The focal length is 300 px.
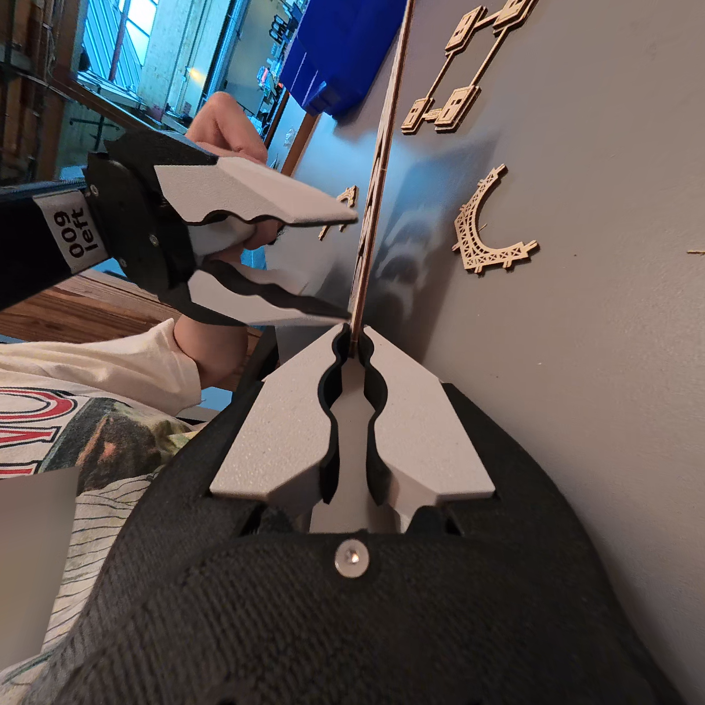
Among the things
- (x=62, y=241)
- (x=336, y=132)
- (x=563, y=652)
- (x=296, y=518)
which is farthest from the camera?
(x=336, y=132)

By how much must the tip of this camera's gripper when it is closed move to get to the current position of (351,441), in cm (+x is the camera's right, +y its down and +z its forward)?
(-0.1, 6.8, 2.5)

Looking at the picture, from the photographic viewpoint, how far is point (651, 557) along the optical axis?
68 millimetres

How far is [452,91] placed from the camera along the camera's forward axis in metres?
0.213

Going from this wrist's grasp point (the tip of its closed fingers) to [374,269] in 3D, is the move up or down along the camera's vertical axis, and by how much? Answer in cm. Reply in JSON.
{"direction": "up", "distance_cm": 4.8}

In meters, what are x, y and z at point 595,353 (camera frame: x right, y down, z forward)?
(0.074, 0.000, 0.090)

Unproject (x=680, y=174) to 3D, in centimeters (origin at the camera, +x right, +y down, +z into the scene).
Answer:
(9.7, -5.2, 8.7)

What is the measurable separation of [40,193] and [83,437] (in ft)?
0.642

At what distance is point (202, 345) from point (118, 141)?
276mm

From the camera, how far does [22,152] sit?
377.3cm

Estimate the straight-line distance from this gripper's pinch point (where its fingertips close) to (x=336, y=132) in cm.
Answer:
46.5

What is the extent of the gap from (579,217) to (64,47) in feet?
19.429

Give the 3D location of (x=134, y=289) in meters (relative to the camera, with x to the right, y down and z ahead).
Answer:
(-0.635, -0.185, 0.863)

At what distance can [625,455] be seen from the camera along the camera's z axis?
0.254 feet

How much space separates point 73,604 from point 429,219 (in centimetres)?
31.5

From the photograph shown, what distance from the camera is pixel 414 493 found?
0.217 ft

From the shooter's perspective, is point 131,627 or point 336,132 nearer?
point 131,627

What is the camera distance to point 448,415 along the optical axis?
82mm

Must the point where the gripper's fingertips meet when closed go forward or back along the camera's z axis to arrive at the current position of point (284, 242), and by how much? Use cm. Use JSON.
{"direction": "forward", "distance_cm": 37.3}

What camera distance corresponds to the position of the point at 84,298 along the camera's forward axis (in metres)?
0.730

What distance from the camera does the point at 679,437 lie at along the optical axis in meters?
0.071

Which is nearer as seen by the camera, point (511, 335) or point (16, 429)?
point (511, 335)

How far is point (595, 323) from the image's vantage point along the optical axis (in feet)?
0.304

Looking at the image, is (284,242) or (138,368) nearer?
(138,368)

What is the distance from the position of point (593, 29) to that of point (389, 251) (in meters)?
0.134

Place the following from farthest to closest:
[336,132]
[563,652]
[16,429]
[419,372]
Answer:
[336,132], [16,429], [419,372], [563,652]

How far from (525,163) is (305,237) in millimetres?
328
